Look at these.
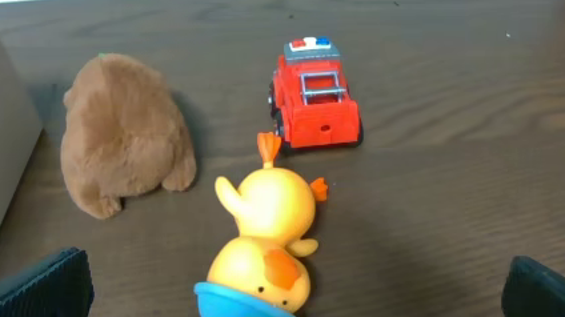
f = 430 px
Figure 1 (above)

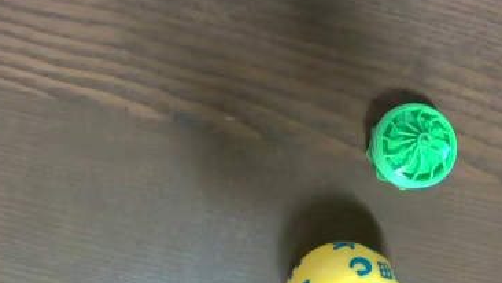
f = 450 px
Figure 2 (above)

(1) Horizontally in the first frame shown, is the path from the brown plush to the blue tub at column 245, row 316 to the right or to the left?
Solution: Right
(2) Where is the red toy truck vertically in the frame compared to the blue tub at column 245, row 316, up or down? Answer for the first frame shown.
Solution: Up
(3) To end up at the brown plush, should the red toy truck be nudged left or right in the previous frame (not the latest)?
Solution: Left
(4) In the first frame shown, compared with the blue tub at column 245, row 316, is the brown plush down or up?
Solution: Up
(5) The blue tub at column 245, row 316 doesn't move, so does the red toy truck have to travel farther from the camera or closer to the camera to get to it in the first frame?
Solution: Closer
